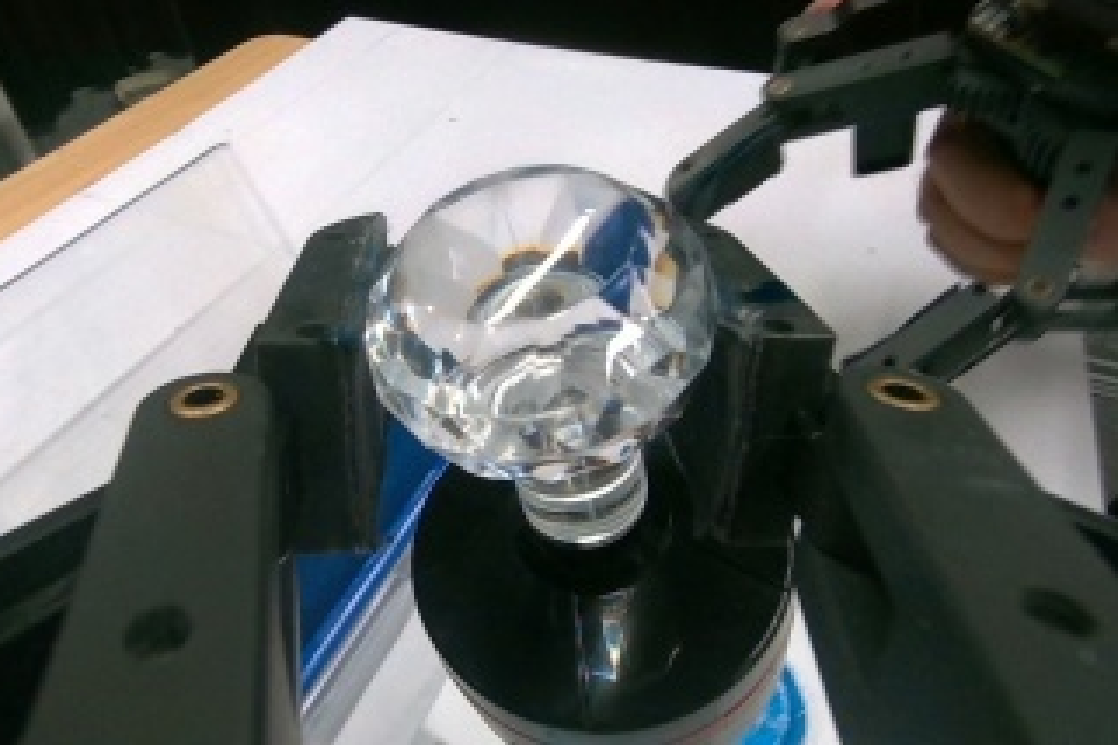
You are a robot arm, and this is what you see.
- Test: the faceted crystal knob width greater than 90 millimeters? Return a boolean.
- False
- Quick one: depth of the faceted crystal knob?
- Approximately 83 millimeters.
